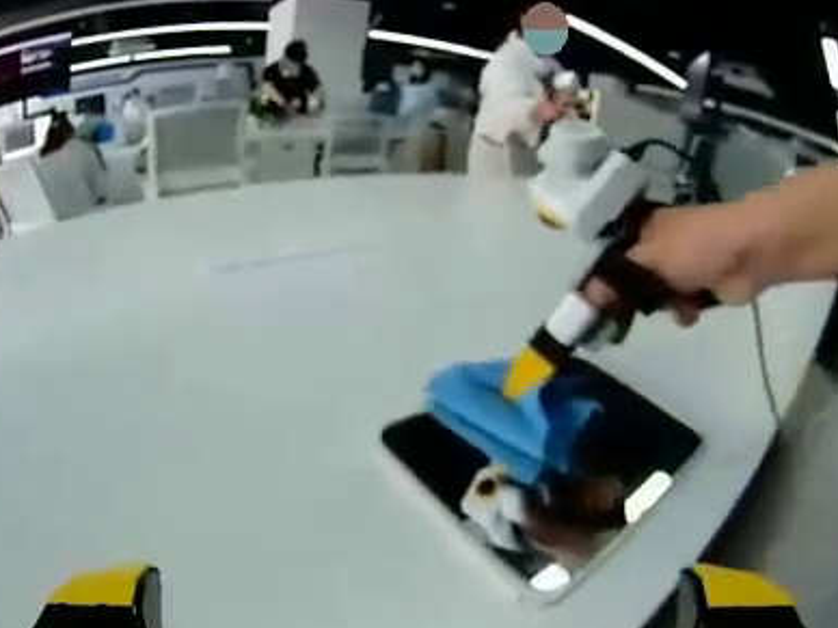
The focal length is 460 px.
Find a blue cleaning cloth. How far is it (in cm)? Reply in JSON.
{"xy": [528, 434], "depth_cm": 30.0}
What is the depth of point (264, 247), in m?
0.66
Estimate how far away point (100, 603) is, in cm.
7.5
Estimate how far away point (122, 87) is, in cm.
327.6
